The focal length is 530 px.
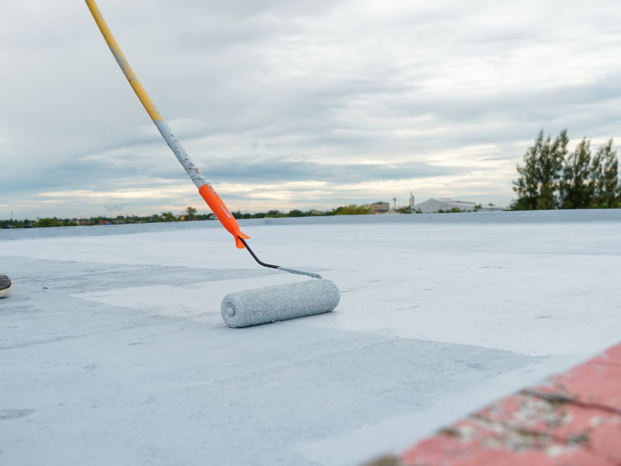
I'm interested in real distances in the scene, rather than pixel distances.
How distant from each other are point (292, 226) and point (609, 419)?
12695 mm

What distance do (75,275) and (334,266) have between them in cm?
194

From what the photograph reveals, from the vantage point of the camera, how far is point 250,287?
3.09 m

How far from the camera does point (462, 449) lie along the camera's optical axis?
48cm

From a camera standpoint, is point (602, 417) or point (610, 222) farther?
point (610, 222)

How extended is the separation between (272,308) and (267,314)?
0.10 ft

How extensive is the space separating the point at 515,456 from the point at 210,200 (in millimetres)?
2404

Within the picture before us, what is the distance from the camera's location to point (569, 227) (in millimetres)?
8675

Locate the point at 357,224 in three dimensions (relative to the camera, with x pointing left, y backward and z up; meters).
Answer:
(-1.10, -12.56, 0.19)

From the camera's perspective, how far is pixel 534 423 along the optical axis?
0.54 meters

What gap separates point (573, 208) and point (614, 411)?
2729 centimetres

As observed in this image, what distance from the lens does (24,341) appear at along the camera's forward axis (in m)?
1.91

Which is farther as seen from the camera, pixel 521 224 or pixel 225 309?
pixel 521 224

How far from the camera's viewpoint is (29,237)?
10.6 metres

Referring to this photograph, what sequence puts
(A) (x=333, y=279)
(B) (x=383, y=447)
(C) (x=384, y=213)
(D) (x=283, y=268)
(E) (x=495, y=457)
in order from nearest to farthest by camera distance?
(E) (x=495, y=457)
(B) (x=383, y=447)
(D) (x=283, y=268)
(A) (x=333, y=279)
(C) (x=384, y=213)

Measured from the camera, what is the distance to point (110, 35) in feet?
9.65

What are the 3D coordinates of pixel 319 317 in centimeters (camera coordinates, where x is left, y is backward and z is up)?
(-4, -225, -36)

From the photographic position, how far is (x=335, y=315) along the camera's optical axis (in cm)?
228

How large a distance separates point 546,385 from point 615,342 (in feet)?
4.14

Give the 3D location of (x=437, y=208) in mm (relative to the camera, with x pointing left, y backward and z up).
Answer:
(-8893, -37704, 1721)

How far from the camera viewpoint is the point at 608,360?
0.68 m

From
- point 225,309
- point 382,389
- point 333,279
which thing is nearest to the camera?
point 382,389

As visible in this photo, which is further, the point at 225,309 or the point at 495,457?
the point at 225,309
